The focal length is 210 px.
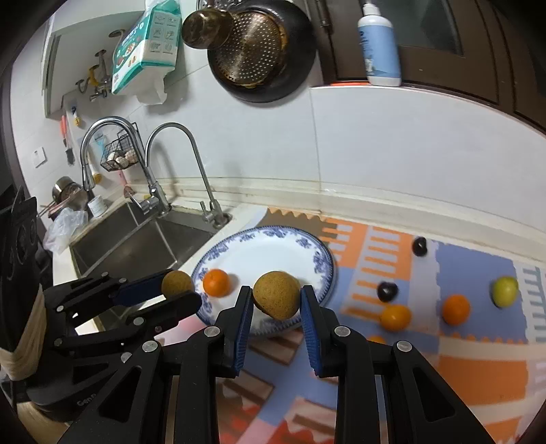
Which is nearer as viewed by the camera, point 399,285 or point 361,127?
point 399,285

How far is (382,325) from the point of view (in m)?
0.200

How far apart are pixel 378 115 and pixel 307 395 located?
38.5 centimetres

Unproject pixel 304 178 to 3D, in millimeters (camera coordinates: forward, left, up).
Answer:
(410, -58, 114)

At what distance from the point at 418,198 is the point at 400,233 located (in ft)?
0.241

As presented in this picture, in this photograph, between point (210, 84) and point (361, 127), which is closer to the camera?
point (361, 127)

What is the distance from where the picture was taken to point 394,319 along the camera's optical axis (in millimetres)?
190

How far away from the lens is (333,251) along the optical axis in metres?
0.325

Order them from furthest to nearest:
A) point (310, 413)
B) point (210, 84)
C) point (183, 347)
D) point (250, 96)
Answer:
point (210, 84)
point (250, 96)
point (310, 413)
point (183, 347)

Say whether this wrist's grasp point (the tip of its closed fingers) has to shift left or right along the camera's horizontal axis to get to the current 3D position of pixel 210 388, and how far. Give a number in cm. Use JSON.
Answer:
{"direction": "left", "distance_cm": 2.1}

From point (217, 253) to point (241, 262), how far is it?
49mm

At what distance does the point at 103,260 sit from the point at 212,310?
1.567ft

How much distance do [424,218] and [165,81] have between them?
2.267ft

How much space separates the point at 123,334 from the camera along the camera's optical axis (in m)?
0.080

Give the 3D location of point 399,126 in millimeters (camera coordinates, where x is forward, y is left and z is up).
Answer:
(257, -194, 170)

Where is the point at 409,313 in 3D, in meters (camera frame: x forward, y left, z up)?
(0.188, -0.149, -0.087)

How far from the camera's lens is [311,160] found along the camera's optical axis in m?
0.378

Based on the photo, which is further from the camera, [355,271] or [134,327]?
[355,271]

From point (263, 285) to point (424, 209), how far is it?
33.8 centimetres

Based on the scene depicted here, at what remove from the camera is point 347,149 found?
0.330 m

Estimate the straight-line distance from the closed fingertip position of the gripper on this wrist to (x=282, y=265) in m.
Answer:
0.187

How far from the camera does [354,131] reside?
0.302 meters

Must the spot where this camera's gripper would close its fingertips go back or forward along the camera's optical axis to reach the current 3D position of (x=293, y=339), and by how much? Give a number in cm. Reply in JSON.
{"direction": "forward", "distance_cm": 9.1}

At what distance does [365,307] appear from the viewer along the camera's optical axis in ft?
0.772

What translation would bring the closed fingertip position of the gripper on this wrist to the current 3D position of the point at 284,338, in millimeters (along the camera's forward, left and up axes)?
(94, -8, -83)

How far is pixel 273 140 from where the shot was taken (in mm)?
390

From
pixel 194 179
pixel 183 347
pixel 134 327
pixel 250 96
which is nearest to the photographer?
pixel 183 347
